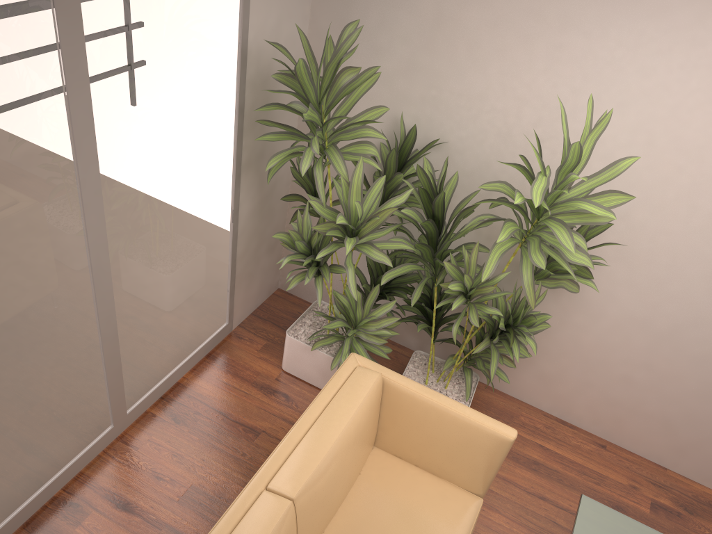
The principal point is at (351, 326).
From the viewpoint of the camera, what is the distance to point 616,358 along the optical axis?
357 cm

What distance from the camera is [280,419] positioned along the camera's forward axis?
142 inches

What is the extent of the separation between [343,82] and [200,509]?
2147mm

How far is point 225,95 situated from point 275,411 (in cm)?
177

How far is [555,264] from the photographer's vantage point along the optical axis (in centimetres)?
294

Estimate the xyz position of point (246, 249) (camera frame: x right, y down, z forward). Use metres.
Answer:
(-0.65, -0.48, 3.78)

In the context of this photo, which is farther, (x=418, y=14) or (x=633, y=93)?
(x=418, y=14)

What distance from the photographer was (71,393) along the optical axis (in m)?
2.79

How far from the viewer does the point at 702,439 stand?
3.60m

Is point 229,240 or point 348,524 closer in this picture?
point 348,524

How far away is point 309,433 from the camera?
2530 mm

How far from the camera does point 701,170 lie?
2.84 metres

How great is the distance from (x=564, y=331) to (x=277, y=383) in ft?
5.79

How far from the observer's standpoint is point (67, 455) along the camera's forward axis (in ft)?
9.73

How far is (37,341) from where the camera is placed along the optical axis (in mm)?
2445

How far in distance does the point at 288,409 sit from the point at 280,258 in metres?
1.17

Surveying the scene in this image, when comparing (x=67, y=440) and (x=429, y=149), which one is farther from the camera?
(x=429, y=149)

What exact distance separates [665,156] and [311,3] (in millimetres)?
1951

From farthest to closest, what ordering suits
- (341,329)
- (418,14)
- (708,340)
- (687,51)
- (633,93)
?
(341,329)
(708,340)
(418,14)
(633,93)
(687,51)

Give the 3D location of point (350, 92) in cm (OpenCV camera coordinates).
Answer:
(-1, -104, 272)

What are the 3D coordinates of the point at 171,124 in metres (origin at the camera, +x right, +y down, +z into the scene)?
(-0.77, -0.86, 2.63)

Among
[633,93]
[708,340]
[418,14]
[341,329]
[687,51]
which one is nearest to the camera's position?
[687,51]

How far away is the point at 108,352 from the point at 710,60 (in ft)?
9.74
